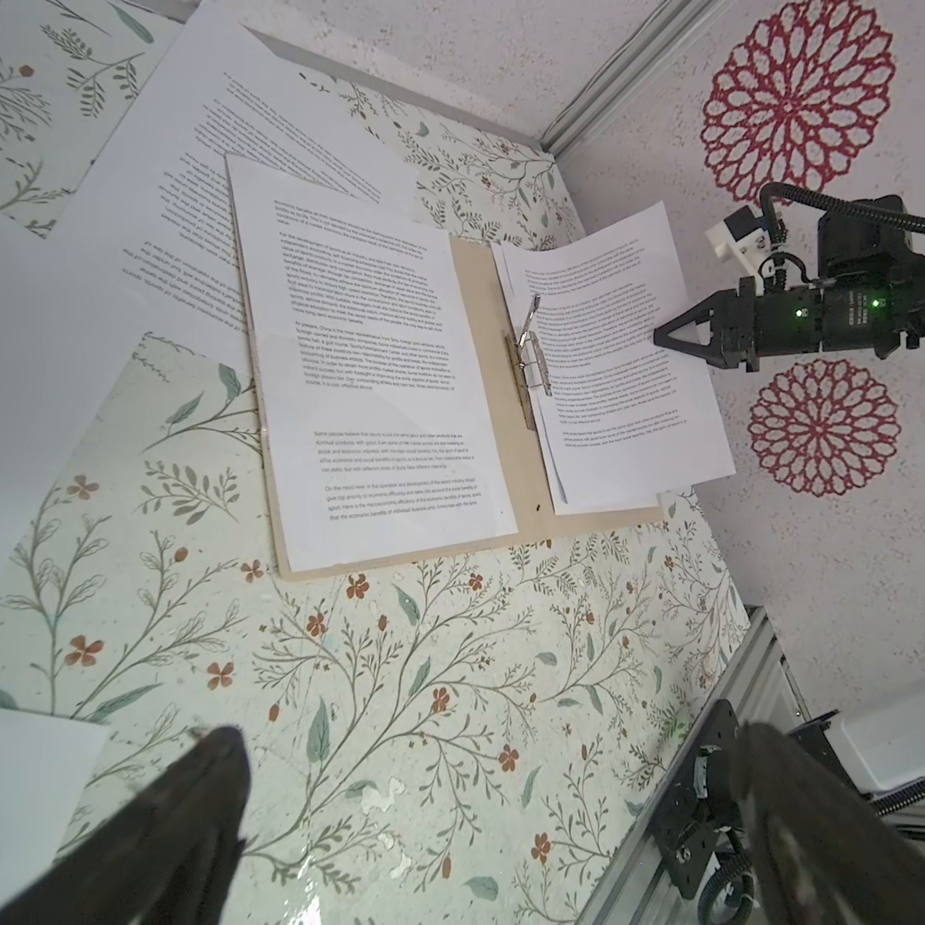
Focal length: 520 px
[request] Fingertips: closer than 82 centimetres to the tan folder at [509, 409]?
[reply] Yes.
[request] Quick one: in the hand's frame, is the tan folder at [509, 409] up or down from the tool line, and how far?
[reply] Down: 10.2 centimetres.
